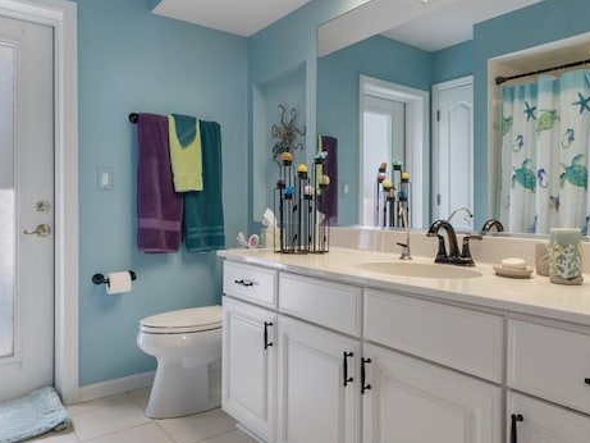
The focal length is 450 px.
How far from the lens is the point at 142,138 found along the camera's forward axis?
253 centimetres

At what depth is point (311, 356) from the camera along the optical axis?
1501 mm

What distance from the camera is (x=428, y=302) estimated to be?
3.66 feet

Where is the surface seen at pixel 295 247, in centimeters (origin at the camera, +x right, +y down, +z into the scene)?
(0, 13, 215)

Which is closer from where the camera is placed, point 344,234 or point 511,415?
point 511,415

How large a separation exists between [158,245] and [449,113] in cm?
169

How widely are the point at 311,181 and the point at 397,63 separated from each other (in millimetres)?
735

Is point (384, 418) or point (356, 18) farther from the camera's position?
point (356, 18)

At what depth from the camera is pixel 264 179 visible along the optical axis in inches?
115

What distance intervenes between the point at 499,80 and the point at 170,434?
201cm

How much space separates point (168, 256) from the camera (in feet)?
8.88

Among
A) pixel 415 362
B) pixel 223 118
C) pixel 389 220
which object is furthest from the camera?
pixel 223 118

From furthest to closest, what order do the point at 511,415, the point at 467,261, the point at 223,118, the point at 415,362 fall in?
1. the point at 223,118
2. the point at 467,261
3. the point at 415,362
4. the point at 511,415

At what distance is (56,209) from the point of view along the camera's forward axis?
2.46 m

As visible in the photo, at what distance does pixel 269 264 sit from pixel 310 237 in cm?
53

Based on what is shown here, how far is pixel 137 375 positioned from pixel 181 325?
2.18 ft

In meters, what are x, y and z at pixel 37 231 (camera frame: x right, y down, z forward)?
(-1.33, 0.05, 2.43)

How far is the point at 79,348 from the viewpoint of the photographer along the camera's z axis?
2.44 m

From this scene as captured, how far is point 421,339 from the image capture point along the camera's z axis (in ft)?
3.73

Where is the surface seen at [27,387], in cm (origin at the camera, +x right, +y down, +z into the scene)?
(-138, 86, 244)

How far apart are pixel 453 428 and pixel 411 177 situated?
110 cm

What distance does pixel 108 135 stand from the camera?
2.49 m
